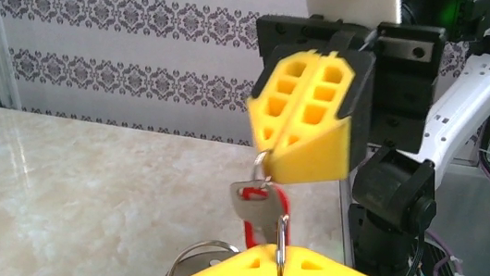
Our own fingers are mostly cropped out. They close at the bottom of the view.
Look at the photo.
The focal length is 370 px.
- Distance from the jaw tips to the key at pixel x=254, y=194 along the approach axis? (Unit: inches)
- Around 2.0 in forward.
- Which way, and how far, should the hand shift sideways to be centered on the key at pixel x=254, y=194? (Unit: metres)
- About 0.010 m left, I think.
